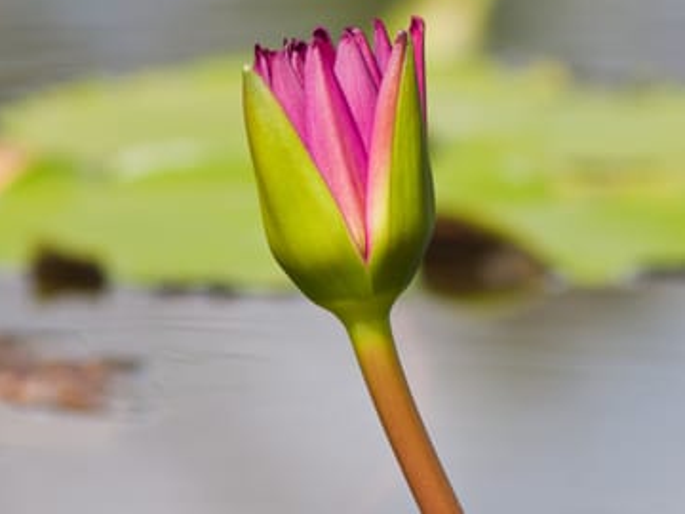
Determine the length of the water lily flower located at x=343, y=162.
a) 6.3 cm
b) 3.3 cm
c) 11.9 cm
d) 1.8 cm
a)
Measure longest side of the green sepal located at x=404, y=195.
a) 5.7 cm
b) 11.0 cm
a)
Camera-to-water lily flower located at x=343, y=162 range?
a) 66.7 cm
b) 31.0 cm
a)
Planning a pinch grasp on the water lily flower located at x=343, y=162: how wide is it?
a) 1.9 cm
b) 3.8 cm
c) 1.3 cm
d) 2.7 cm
b)
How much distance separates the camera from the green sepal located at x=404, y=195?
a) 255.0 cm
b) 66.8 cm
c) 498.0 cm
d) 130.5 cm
b)
